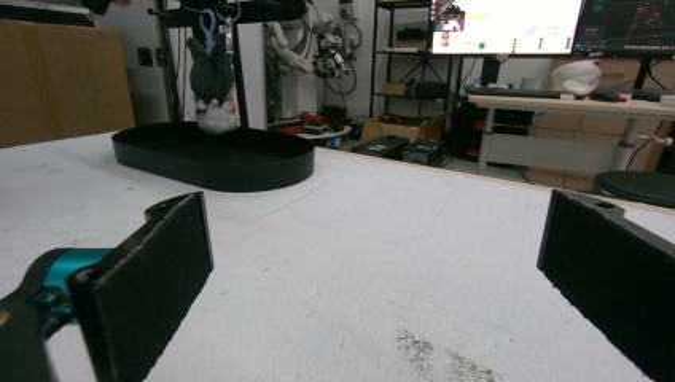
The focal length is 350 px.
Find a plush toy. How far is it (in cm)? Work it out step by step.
Pixel: (212, 75)
Endpoints: (207, 52), (220, 132)
Apparent span = √((220 - 207)² + (132 - 52)²) = 81 px
Physical span ≈ 10.5 cm
Distance = focal length · physical span / apparent span = 350 · 10.5 / 81 = 45.4 cm
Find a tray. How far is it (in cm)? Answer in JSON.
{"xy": [179, 158], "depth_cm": 37.1}
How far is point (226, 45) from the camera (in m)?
0.44
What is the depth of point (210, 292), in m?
0.21
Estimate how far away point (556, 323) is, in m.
0.19
